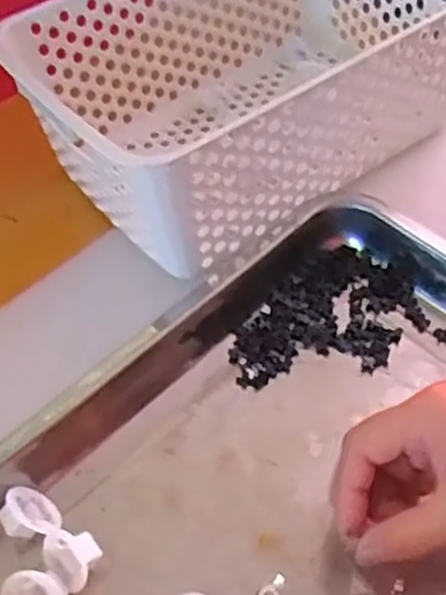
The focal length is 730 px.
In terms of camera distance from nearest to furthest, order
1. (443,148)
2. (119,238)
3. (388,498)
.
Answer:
(388,498) < (119,238) < (443,148)

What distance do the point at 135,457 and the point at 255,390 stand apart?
8.7cm

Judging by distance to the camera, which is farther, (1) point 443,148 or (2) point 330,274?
(1) point 443,148

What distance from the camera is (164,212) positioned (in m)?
0.467

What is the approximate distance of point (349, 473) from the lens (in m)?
0.341

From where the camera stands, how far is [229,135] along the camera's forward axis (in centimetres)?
45.1

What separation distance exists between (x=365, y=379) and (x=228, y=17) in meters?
0.353

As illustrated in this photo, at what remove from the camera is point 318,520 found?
0.403 m

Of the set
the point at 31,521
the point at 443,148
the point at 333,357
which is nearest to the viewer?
the point at 31,521

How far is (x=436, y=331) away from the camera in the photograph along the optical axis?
0.478 m

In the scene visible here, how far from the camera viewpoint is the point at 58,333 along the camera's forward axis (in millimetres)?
526

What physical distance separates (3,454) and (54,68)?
0.313m

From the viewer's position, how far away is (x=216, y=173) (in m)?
0.462

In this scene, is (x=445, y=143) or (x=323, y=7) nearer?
(x=445, y=143)

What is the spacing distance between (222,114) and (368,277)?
0.711 feet

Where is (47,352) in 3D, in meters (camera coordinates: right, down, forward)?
(-0.123, 0.041, 0.520)

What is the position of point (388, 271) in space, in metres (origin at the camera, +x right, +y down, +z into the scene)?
(0.117, -0.017, 0.506)

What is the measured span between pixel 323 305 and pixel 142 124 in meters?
0.248

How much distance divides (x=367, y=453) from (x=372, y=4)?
44.2 centimetres

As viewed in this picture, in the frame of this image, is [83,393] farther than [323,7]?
No

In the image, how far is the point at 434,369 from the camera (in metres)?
0.462

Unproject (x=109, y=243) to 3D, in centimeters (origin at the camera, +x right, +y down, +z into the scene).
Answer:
(-8.2, -3.7, 54.1)

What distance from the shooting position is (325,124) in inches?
19.44
